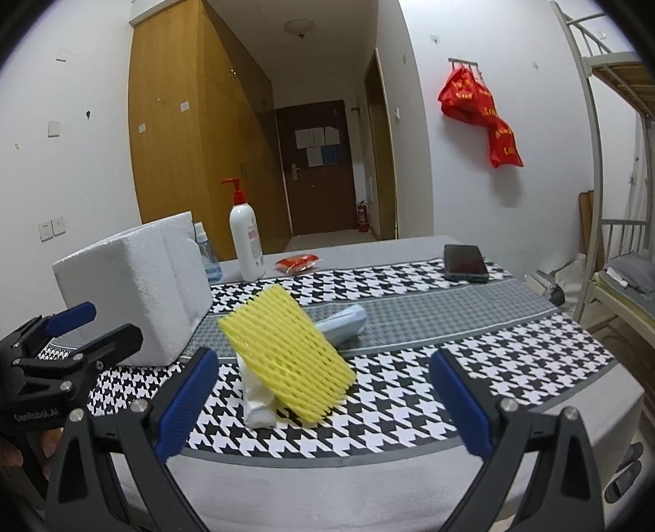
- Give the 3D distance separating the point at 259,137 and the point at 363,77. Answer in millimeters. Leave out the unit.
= 1407
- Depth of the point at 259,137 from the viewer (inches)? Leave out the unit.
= 101.6
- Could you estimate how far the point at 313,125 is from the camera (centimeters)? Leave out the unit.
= 351.9
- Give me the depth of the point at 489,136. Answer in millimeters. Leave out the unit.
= 1141
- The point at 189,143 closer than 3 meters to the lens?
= yes
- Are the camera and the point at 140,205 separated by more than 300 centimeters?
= no
